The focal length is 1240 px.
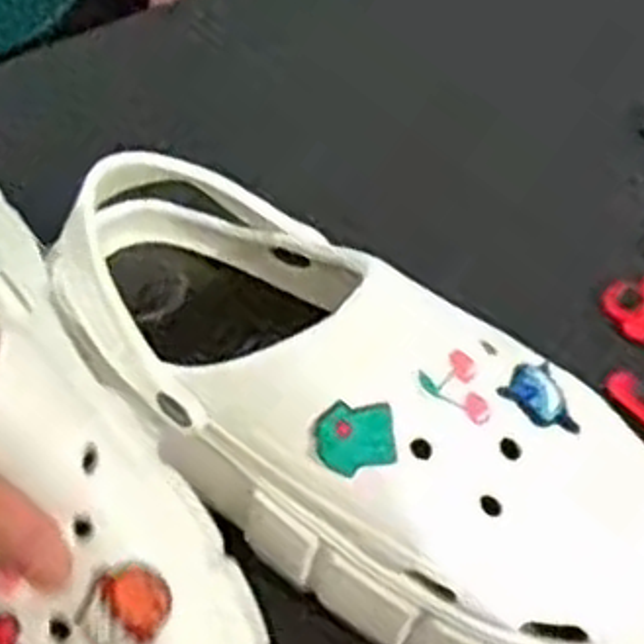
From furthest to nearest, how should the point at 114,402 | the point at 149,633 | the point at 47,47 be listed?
the point at 47,47 → the point at 114,402 → the point at 149,633

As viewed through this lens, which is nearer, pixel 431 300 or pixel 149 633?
pixel 149 633

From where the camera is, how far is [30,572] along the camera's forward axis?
350mm

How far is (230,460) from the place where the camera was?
42.9 cm

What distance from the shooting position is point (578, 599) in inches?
15.83

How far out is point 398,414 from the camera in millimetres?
403

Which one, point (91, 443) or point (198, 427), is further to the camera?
point (198, 427)

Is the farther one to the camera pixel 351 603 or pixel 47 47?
pixel 47 47

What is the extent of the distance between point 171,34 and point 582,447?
19.33 inches

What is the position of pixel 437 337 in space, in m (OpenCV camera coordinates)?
(0.038, 0.005, 0.417)

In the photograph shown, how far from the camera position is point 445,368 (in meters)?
0.414

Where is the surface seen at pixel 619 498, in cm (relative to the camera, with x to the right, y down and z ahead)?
(9.6, 5.7, 41.9)

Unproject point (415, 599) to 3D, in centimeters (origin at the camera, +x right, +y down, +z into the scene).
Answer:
(3.0, 9.0, 41.2)

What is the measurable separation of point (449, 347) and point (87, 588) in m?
0.142

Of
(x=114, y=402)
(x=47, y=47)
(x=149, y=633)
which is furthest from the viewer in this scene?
(x=47, y=47)

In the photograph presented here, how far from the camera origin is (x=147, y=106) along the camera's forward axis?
0.838m

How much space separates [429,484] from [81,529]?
11.4cm

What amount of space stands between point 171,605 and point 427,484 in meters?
0.094

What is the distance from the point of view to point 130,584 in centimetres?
35.4

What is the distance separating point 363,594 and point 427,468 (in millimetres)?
53

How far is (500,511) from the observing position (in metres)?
0.406

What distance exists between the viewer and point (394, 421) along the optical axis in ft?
1.319

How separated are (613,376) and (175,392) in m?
0.197
